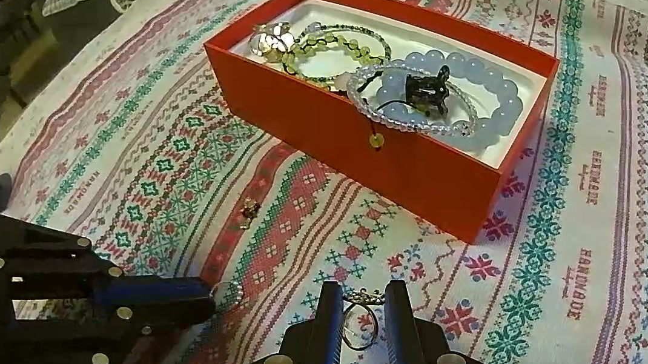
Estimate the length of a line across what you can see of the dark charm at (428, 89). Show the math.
Real span ≈ 2.0 cm
Opposite edges: (405, 88), (448, 91)
Span in the image = √((448 - 405)² + (91 - 88)²) = 43 px
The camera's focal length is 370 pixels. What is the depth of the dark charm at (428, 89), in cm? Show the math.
Distance = focal length · real span / span in the image = 370 · 2.0 / 43 = 17.2 cm
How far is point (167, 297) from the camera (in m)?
0.14
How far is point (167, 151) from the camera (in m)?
0.22
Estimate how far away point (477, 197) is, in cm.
14.4
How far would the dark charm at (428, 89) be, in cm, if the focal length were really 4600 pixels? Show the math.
Distance = focal length · real span / span in the image = 4600 · 2.0 / 43 = 214.0 cm
